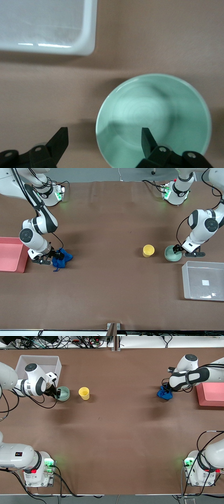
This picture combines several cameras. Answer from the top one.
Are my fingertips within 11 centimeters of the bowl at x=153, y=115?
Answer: Yes.
